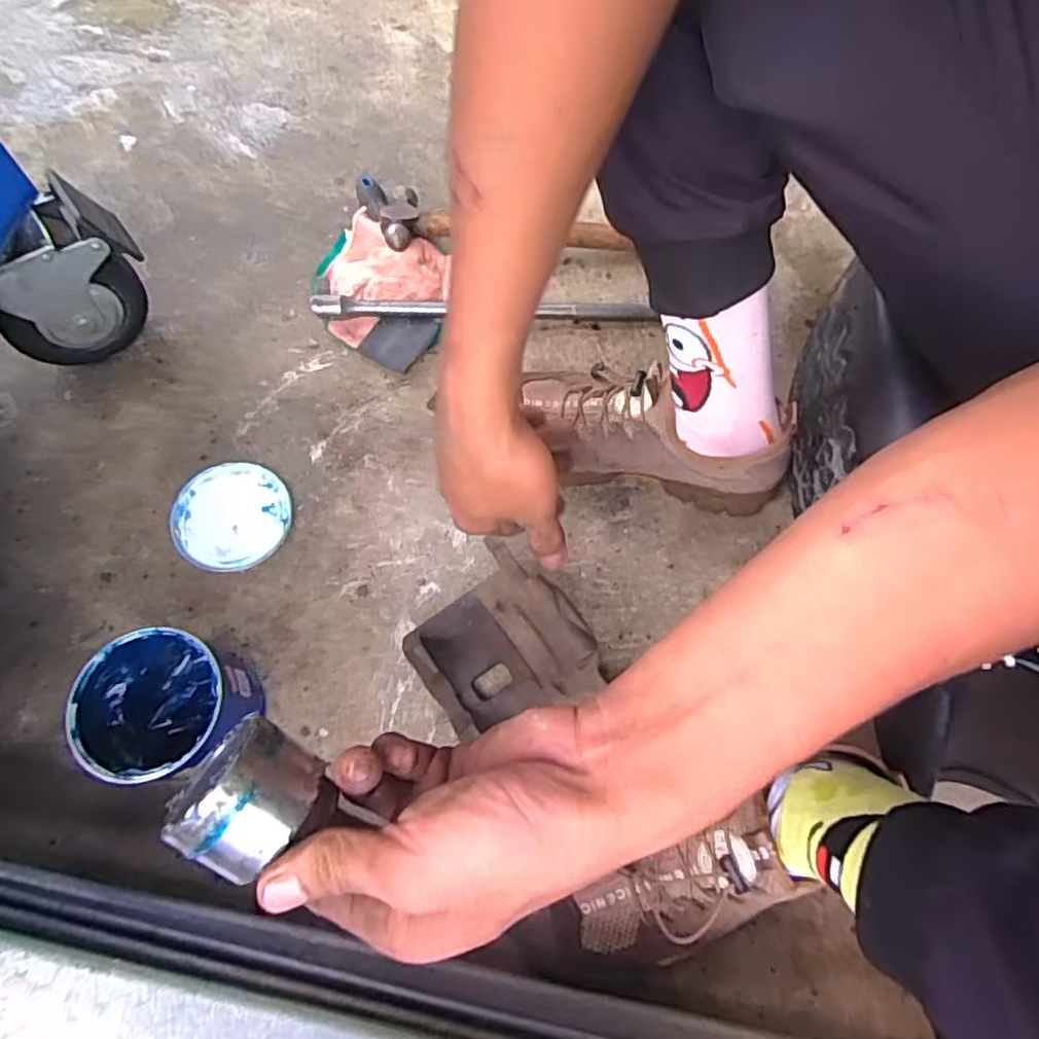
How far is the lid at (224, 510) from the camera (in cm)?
60.1
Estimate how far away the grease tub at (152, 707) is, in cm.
49.6
